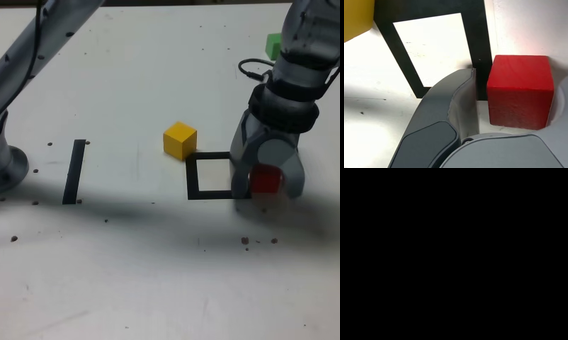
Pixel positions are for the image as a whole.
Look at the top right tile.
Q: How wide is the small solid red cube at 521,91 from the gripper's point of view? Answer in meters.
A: around 0.039 meters
